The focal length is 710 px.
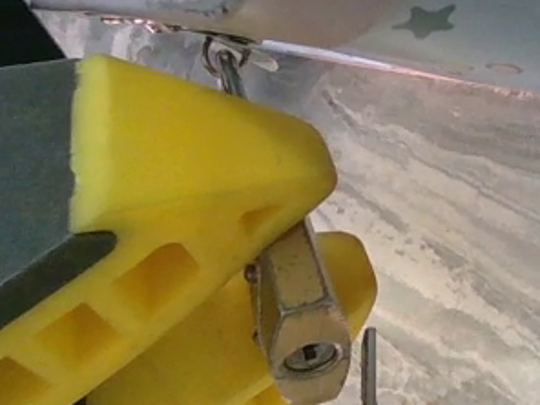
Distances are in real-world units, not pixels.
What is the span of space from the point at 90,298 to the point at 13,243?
12mm

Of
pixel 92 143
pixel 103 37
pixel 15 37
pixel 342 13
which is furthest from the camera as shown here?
pixel 103 37

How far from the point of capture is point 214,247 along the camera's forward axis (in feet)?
0.328

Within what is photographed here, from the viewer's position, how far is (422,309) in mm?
152

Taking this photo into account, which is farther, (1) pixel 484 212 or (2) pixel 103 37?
(2) pixel 103 37

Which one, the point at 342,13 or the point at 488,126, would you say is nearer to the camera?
the point at 342,13

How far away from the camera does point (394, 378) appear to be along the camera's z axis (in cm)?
15.8

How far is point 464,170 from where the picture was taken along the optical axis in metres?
0.144

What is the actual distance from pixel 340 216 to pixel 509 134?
0.200ft

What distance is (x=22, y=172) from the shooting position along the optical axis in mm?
98

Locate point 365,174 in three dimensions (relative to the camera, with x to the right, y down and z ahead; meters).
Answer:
(0.024, -0.007, 0.175)

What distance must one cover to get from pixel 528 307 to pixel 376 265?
49 mm

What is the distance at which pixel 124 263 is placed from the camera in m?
0.094

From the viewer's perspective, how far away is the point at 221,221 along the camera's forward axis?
98 mm

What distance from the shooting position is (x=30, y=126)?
4.09 inches

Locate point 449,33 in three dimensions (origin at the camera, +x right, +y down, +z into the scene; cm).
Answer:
(2.1, -2.0, 8.1)

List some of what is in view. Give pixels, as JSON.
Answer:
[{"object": "key", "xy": [365, 393]}]

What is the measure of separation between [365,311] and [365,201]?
5.0 cm
